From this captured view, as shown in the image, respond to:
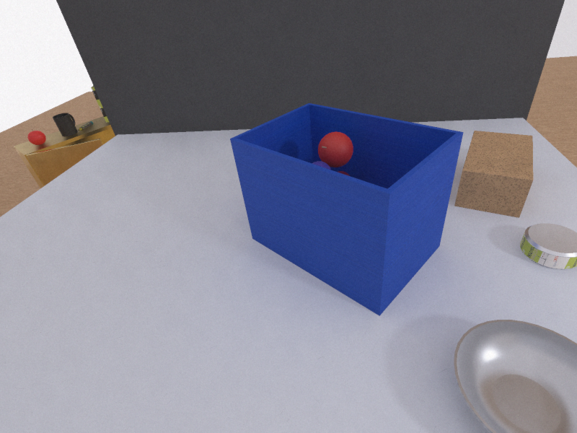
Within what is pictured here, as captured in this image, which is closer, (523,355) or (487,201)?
(523,355)

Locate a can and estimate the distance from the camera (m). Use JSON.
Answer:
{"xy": [550, 245], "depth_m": 0.534}

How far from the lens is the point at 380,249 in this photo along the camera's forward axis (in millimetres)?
430

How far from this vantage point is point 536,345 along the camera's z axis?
415mm

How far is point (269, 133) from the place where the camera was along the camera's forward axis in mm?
608

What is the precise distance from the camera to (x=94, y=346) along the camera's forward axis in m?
0.515

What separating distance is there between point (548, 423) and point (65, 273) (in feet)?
2.610

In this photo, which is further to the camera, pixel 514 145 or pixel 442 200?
pixel 514 145

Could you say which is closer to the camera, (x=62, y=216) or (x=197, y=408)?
(x=197, y=408)

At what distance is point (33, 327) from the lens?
55.8 centimetres

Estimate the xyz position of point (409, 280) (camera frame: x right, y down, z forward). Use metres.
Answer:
(0.200, 0.106, 0.549)

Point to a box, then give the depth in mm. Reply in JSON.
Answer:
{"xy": [497, 173], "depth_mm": 627}

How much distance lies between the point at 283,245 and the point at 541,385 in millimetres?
405

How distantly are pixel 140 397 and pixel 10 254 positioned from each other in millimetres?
535

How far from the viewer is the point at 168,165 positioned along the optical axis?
1020mm

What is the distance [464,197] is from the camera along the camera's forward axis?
0.680 m

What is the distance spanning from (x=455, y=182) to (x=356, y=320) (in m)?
0.458

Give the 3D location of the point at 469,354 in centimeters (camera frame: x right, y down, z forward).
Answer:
(22.8, 17.3, 41.7)

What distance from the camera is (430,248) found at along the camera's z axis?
57.4 centimetres
